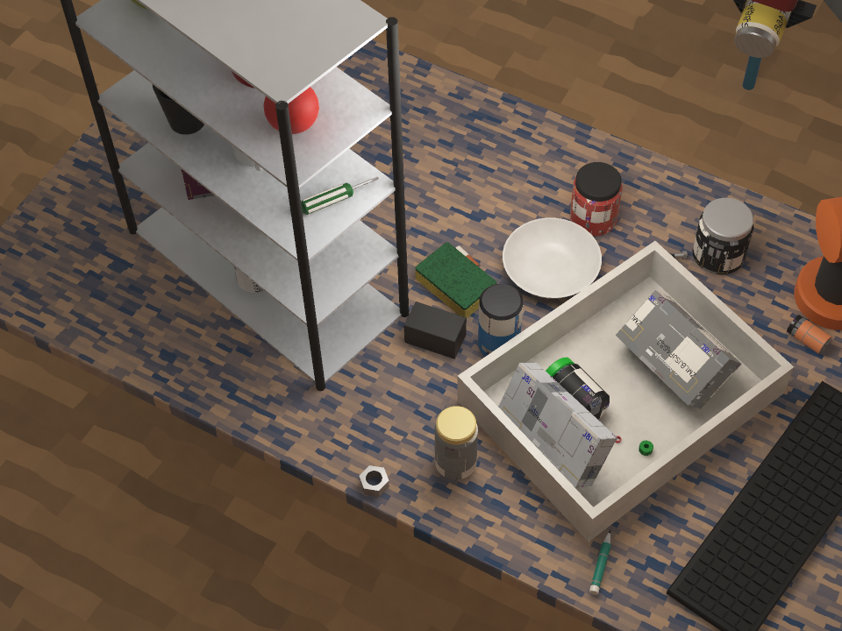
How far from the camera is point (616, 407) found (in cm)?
224.2

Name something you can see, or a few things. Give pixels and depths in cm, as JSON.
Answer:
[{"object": "jar", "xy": [596, 198], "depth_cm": 234.3}, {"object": "box", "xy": [557, 424], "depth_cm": 211.3}]

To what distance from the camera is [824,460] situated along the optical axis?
7.127 ft

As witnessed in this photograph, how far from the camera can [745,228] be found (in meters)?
2.302

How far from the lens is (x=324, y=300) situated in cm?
216.4

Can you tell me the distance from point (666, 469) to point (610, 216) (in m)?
0.465

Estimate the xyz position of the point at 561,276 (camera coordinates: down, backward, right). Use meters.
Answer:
(-0.063, -2.378, 0.227)

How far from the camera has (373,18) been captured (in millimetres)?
1815

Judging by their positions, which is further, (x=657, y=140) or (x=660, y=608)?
(x=657, y=140)

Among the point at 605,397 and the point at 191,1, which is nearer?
the point at 191,1

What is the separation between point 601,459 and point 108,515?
3.910ft

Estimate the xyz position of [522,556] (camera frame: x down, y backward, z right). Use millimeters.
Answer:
(344, -2112, 145)

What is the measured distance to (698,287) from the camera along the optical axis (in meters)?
2.276

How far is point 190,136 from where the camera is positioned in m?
2.133

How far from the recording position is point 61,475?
2933mm

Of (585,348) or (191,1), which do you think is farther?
(585,348)

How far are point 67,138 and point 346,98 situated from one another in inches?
64.48

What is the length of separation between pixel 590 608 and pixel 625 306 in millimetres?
516
